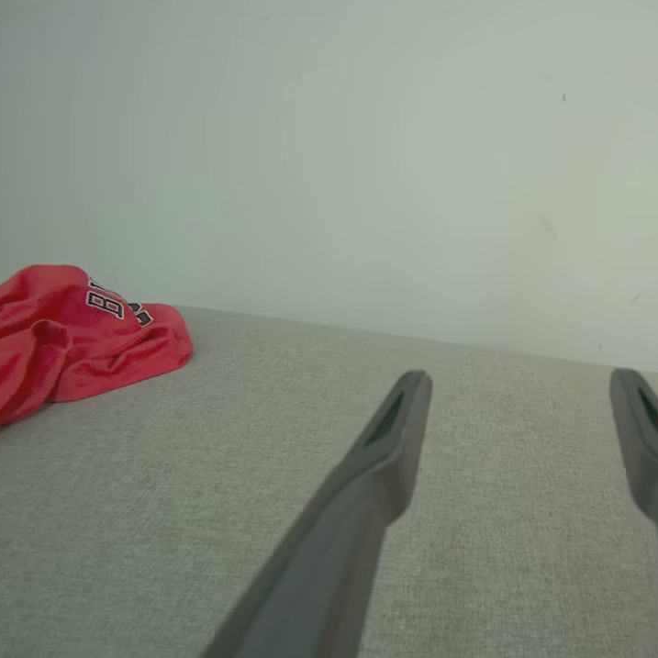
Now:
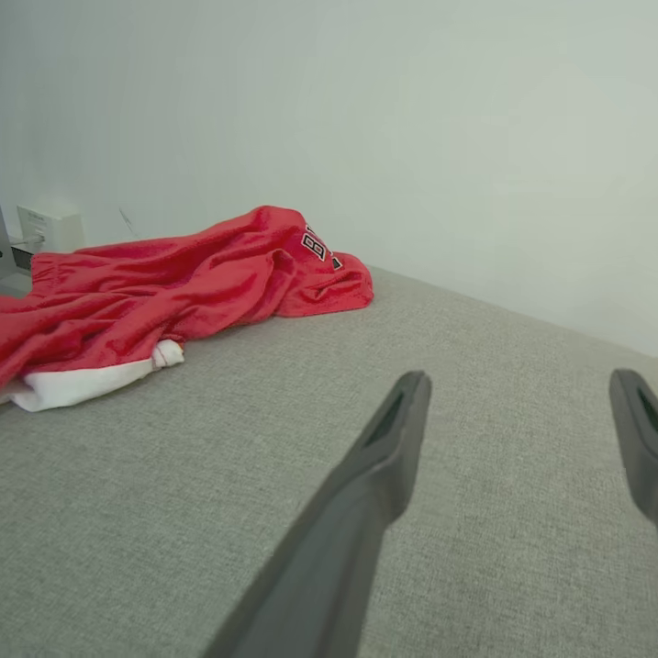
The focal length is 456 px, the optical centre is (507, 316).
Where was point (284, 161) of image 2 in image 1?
[102, 199]
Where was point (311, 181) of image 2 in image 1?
[139, 218]
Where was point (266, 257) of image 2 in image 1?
[29, 332]
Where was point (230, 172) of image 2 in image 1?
[40, 222]
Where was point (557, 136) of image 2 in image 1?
[411, 135]
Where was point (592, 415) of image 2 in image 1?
[458, 448]
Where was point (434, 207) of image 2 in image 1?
[290, 229]
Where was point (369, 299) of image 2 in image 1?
[185, 356]
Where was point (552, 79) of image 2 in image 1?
[393, 75]
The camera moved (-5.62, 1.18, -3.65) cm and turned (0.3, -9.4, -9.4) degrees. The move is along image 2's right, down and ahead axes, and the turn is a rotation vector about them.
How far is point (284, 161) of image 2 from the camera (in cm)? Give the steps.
In image 1: (102, 199)
Lens distortion: too large to triangulate
Estimated depth ≈ 68.3 cm
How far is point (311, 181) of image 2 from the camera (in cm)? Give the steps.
In image 1: (139, 218)
Lens distortion: too large to triangulate
Estimated depth ≈ 69.0 cm
